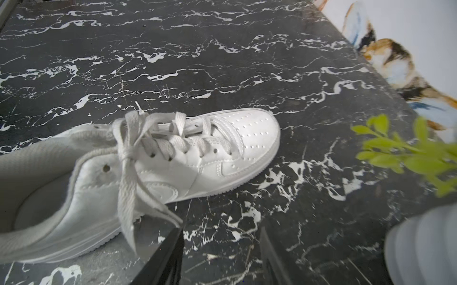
Question: Measured from the gripper's fingertips, which is farther: the knot near (x=127, y=153) or the white flower pot near (x=408, y=260)?
Answer: The white flower pot

Question: Hey, can you tell me whether the shoe near (x=81, y=182) is to the left of the gripper?
Answer: Yes

Question: Is the shoe near (x=81, y=182) positioned nearer to the camera than the white flower pot near (x=408, y=260), or farther away from it? Answer with closer or farther.
Answer: Closer

Question: Should the gripper go down or up in the frame to narrow its gap to the shoe near (x=81, y=182)?
Answer: Up

